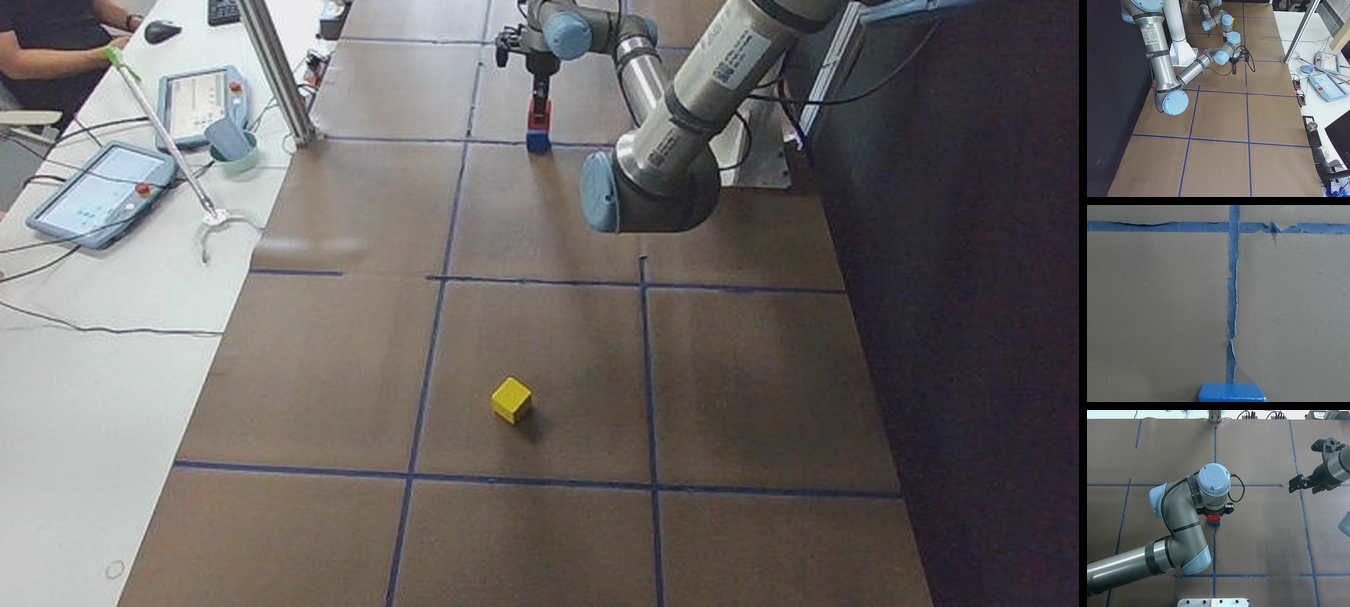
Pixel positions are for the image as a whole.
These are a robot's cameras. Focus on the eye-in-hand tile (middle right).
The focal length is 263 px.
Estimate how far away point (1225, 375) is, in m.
0.24
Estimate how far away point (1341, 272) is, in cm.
24.1
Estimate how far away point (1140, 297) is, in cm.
24.2
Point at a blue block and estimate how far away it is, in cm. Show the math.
Location: (1232, 395)
Opposite edges: (1198, 395), (1263, 395)
Size in pixels = 1263 - 1198 = 65 px
True size ~ 4.9 cm
Distance = focal length * true size / size in pixels = 263 * 4.9 / 65 = 19.8 cm
